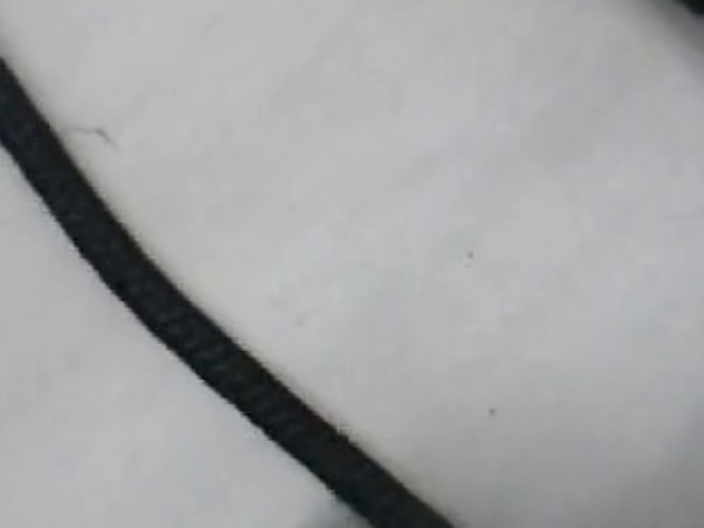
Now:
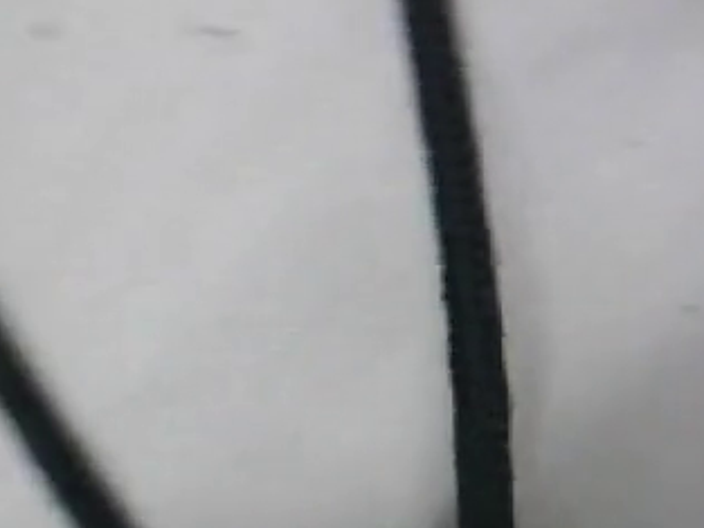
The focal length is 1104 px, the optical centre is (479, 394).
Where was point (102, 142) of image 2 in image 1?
out of view
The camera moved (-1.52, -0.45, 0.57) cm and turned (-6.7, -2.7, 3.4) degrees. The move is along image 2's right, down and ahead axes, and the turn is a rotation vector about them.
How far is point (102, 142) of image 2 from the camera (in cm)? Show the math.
Same point in image 1: out of view, so can't triangulate
Depth: about 13.8 cm
